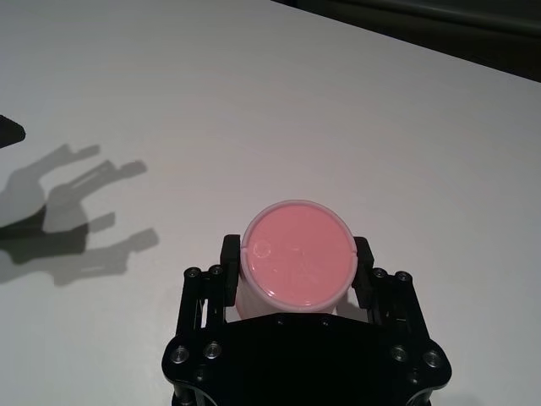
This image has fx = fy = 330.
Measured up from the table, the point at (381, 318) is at 0.097 m.
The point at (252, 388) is 0.127 m above the table.
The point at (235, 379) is 0.126 m above the table.
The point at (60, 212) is 0.000 m above the table.
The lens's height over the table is 0.236 m.
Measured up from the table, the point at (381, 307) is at 0.097 m.
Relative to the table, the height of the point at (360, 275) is 0.087 m.
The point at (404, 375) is 0.120 m above the table.
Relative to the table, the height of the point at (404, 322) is 0.100 m.
